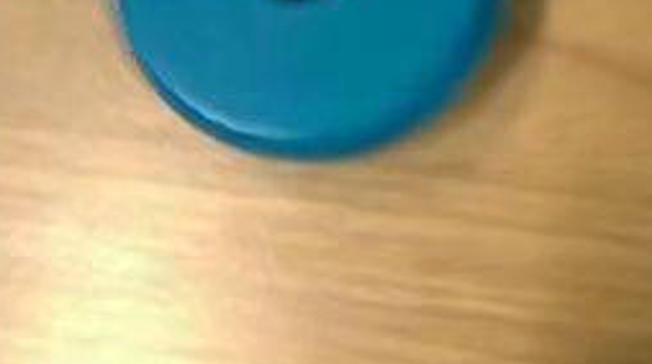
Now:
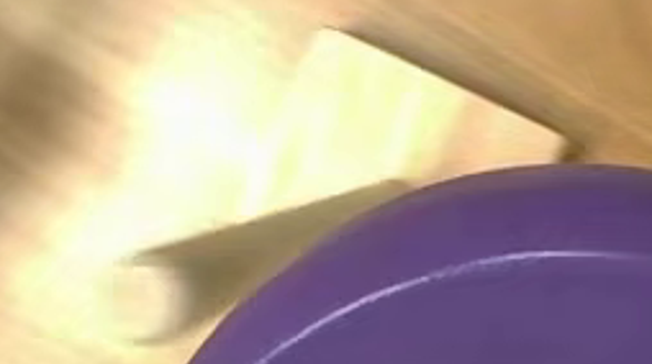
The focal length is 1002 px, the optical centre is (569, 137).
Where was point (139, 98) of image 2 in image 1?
out of view
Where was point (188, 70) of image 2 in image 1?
out of view
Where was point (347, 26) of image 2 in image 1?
out of view
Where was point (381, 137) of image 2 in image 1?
out of view
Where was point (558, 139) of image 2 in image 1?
out of view
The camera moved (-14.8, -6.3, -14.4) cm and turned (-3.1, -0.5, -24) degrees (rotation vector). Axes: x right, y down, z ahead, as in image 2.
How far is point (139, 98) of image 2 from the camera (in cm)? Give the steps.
Match in image 1: out of view, so can't triangulate
Depth ≈ 32.8 cm
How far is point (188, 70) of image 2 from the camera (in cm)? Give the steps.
Match in image 1: out of view, so can't triangulate
Depth ≈ 32.8 cm
